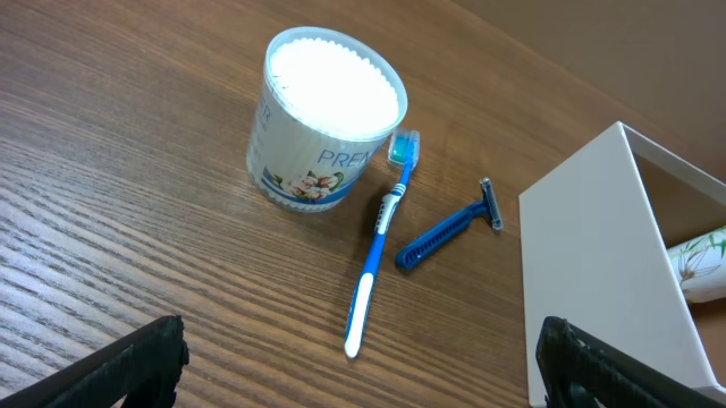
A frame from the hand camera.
What's the approach-axis offset to the toothbrush at pixel (404, 142) from the fingertips?
Options: 0.22 meters | 0.35 meters
0.22 meters
To grab the white-lidded jar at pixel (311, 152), do I steer left or right?
Options: left | right
left
Does the TCP fall short of the white-lidded jar after 0.068 meters along its heading?
Options: Yes | No
Yes
Identify whether the end effector should move up or down in the wrist image to point at the white-lidded jar.
Options: up | down
up
